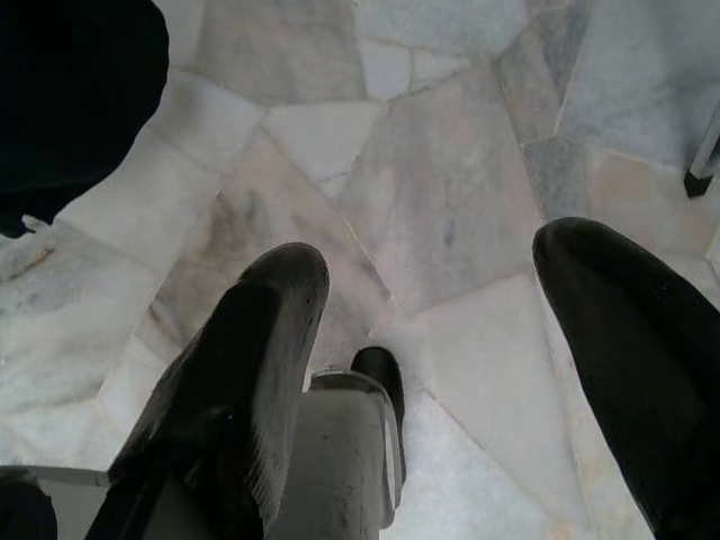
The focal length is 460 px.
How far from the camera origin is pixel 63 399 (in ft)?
2.252

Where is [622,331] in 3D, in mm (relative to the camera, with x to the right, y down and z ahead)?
(40, 10, 71)

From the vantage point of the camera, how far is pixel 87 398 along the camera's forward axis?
0.682 m

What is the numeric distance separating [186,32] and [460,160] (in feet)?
1.662

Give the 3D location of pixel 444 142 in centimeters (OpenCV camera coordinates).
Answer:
(12.5, -18.4, 68.5)

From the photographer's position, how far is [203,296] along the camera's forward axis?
0.687 metres

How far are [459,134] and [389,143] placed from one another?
10.5cm

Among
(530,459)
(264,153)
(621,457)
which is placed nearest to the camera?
(621,457)

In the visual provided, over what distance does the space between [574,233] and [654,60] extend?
758 mm

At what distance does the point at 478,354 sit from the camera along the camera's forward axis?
0.636m

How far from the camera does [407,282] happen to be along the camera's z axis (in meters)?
0.660

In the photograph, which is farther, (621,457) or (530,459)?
(530,459)

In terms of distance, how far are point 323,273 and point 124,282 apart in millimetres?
698

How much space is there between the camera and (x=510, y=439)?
2.021 ft

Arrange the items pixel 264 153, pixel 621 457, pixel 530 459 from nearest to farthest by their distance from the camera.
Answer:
1. pixel 621 457
2. pixel 530 459
3. pixel 264 153

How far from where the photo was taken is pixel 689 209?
63.6 cm

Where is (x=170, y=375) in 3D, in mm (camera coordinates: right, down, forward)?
(-25, 15, 61)

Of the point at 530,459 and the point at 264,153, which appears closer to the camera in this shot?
the point at 530,459

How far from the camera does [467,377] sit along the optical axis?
0.633 metres

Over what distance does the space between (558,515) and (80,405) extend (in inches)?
27.34

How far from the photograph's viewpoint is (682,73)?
0.664m

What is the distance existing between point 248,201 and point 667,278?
0.678m
